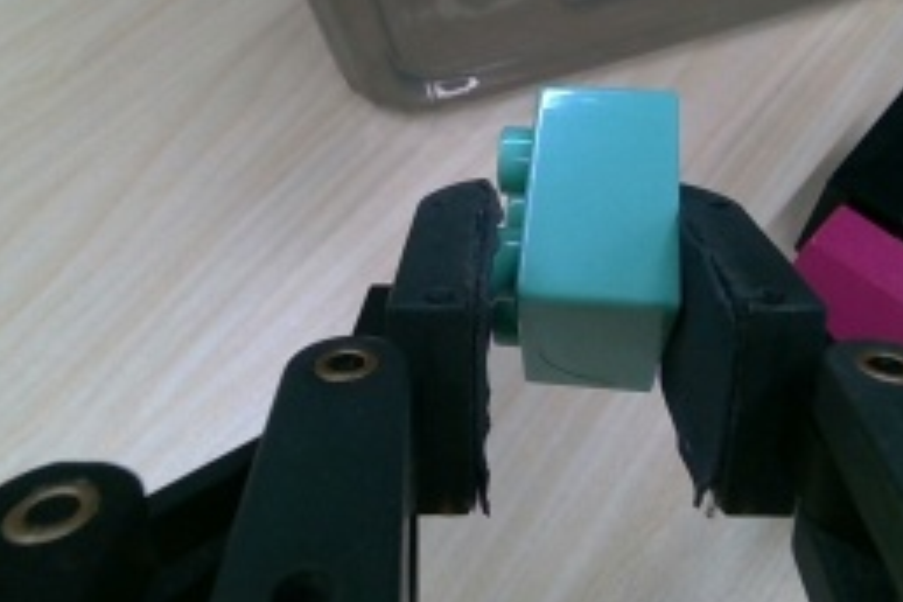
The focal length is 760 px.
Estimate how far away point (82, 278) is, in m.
0.211
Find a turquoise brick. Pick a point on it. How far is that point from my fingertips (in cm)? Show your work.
Where the fingertips would meet: at (575, 260), depth ≈ 11.4 cm
Turquoise brick: at (589, 166), depth ≈ 10.0 cm
Ahead = object depth − fingertip depth = 10.0 − 11.4 = -1.4 cm
Right of the fingertips ≈ 0.1 cm
Down from the fingertips ≈ -1.3 cm
Total distance = √(ahead² + right² + down²) = √((-1.4)² + 0.1² + (-1.3)²) = 1.9 cm
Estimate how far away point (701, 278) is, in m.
0.084
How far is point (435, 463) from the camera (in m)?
0.077
